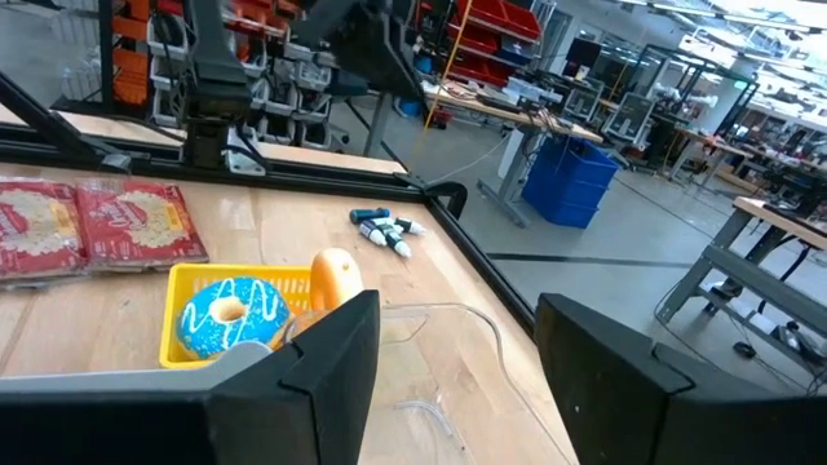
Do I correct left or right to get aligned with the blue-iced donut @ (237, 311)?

I'd say left.

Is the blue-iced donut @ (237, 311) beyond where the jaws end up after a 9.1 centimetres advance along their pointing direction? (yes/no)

yes

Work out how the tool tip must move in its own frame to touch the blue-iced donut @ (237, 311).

It's 15.3 centimetres left, 11.8 centimetres down and 19.1 centimetres forward in the gripper's frame.

